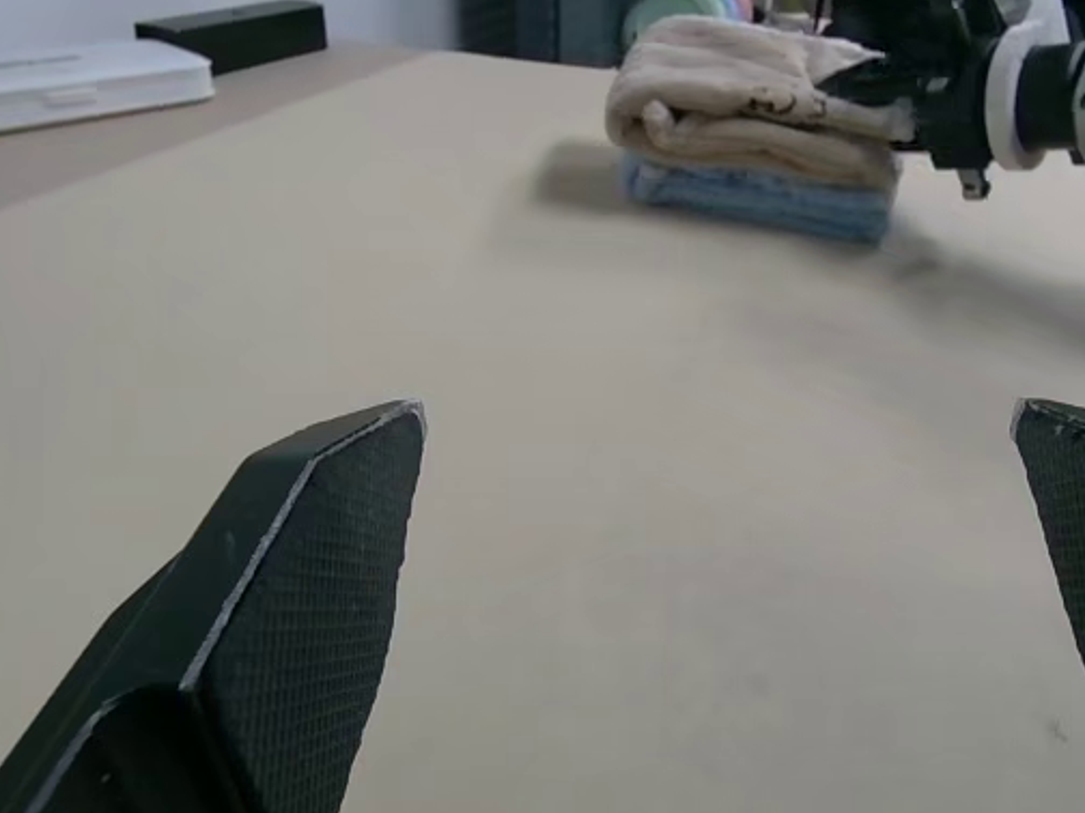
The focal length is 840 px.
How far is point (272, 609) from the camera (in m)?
0.065
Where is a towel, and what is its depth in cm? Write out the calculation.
Pixel: (711, 93)
Edges: (614, 82), (911, 118)
Size in the image = sqrt((911 - 614)**2 + (118 - 82)**2) = 299 px
True size ~ 15.1 cm
Depth = focal length * true size / size in the image = 840 * 15.1 / 299 = 42.4 cm
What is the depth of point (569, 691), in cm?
17.9
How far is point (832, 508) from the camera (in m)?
0.240
